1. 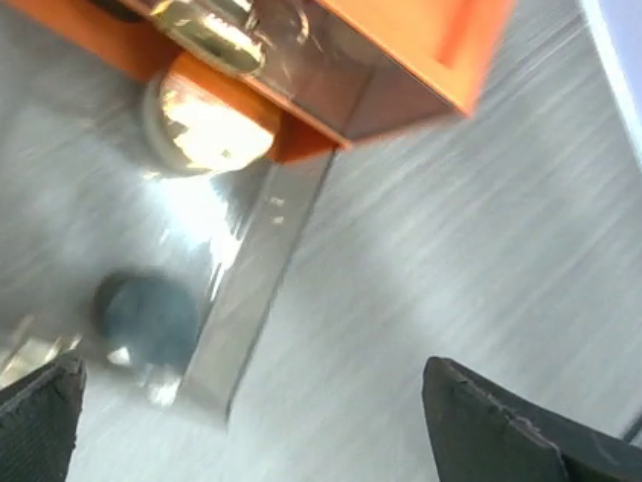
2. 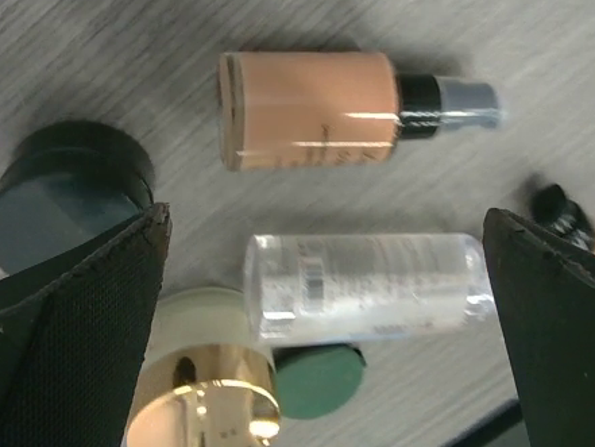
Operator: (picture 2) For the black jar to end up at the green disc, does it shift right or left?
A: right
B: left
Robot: A: right
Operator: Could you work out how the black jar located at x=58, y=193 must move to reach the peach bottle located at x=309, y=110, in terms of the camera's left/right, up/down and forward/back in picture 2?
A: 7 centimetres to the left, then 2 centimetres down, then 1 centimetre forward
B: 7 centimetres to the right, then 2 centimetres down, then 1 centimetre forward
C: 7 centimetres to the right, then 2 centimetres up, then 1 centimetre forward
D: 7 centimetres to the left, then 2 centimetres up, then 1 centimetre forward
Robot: C: 7 centimetres to the right, then 2 centimetres up, then 1 centimetre forward
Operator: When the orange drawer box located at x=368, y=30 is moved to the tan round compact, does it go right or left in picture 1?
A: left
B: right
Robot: A: left
